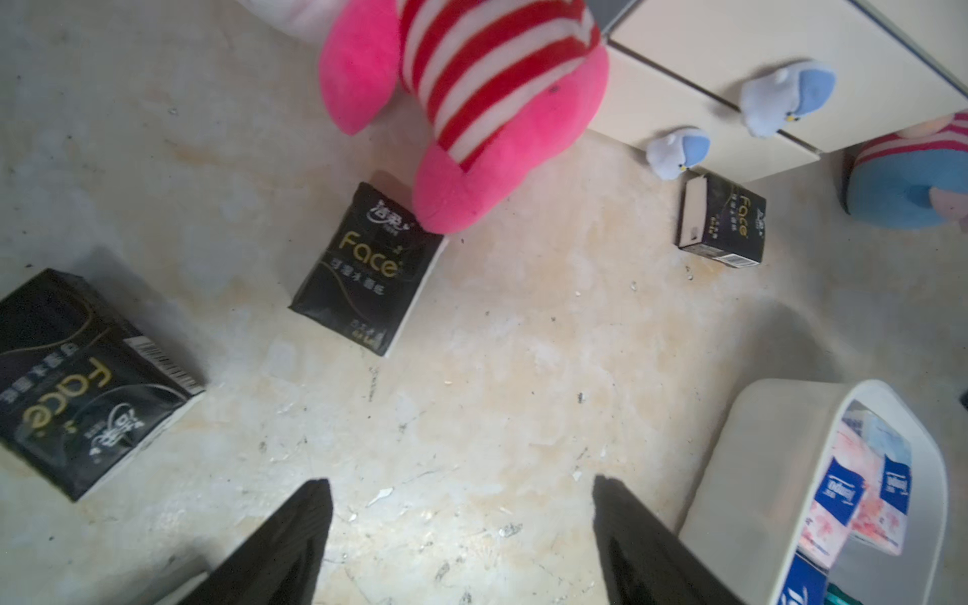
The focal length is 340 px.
A stop to keep the black packet seen at (96, 391) from being dragged toward the gripper should go on which side of the black packet seen at (96, 391), left or right, in the camera's view? -> Right.
Would the centre of the photo get closer to the box seen at (724, 213) if the box seen at (724, 213) were nudged slightly rightward? -> No.
